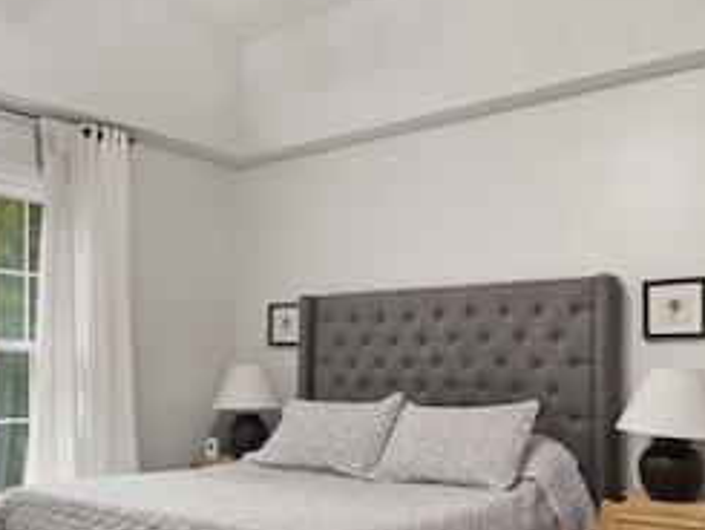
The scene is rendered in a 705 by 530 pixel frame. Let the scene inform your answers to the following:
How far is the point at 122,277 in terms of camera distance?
14.5 ft

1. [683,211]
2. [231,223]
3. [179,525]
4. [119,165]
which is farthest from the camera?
[231,223]

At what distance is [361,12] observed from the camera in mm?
4679

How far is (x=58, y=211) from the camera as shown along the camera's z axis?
4202 millimetres

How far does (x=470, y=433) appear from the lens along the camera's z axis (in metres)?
3.54

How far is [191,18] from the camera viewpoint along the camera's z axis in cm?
487

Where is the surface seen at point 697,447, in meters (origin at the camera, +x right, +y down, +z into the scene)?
(1.47, 0.80, 3.63)

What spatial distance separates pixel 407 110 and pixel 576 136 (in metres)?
0.86

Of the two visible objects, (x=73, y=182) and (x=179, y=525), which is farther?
(x=73, y=182)

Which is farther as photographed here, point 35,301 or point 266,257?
point 266,257

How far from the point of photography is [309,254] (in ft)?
16.3

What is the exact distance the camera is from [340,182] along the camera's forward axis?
489 cm

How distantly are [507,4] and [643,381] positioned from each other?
1.85 m

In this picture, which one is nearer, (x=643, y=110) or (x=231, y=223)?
(x=643, y=110)

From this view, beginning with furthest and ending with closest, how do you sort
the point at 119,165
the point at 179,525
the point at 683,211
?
1. the point at 119,165
2. the point at 683,211
3. the point at 179,525

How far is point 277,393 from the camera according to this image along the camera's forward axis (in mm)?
4914

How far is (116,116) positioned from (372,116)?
4.42 feet

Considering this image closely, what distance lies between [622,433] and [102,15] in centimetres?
328

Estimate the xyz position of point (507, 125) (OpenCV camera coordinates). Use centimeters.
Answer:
(75, -66, 433)

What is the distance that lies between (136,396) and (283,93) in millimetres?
1937

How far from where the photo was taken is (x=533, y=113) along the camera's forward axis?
4254 millimetres

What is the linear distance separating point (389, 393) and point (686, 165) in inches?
68.7

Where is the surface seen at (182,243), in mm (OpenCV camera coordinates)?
(-1030, -114, 4968)
